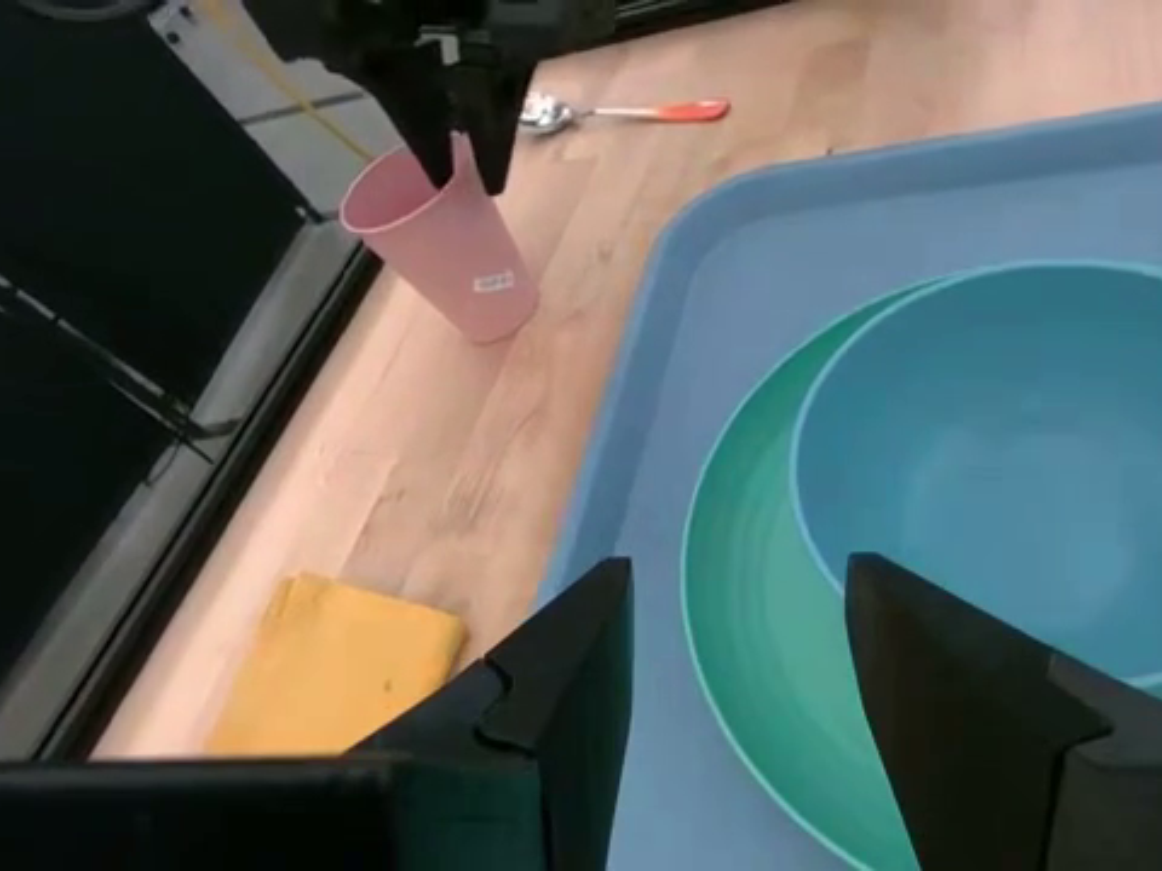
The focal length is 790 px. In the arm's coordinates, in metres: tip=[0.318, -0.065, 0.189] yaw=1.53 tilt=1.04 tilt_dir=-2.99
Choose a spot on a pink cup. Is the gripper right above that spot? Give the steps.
Pink cup: pixel (436, 231)
Spot straight below the gripper: (868, 834)
Offset right in the image ~ -0.176 m
Offset up in the image ~ 0.296 m
Image right, in the arm's axes = (cos(yaw), sin(yaw)) = (cos(1.53), sin(1.53)) = (0.041, 0.999)
Image up, in the arm's axes = (-sin(yaw), cos(yaw)) = (-0.999, 0.041)
Move = offset right * image right + offset up * image up = -0.176 * (0.041, 0.999) + 0.296 * (-0.999, 0.041) = (-0.303, -0.164) m
New position = tip + move = (0.318, -0.065) + (-0.303, -0.164) = (0.015, -0.229) m
Length of the move = sqrt((-0.303)**2 + (-0.164)**2) = 0.345 m
Lined up (within 0.02 m)? 0.345 >= 0.02, so no
